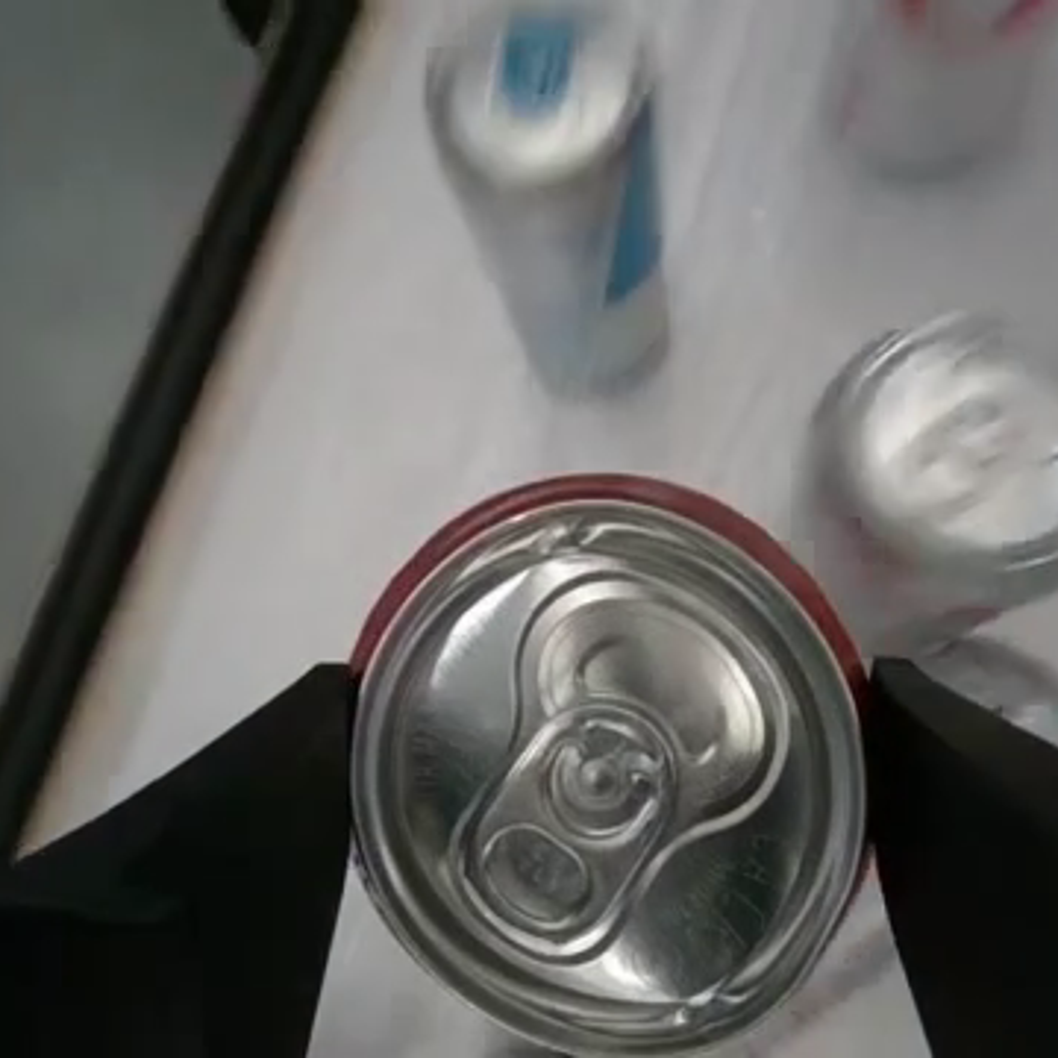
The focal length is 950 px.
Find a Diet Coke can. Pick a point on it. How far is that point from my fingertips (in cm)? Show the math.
Where the fingertips would meet: at (581, 704), depth ≈ 11.0 cm
Diet Coke can: at (977, 456), depth ≈ 18.7 cm
Forward = object depth - fingertip depth = 18.7 - 11.0 = 7.7 cm
Right of the fingertips ≈ 8.6 cm
Down from the fingertips ≈ -3.5 cm
Total distance = √(forward² + right² + down²) = √(7.7² + 8.6² + (-3.5)²) = 12.1 cm
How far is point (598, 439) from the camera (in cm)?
33.4
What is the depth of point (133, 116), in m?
1.453
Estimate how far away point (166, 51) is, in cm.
146.5
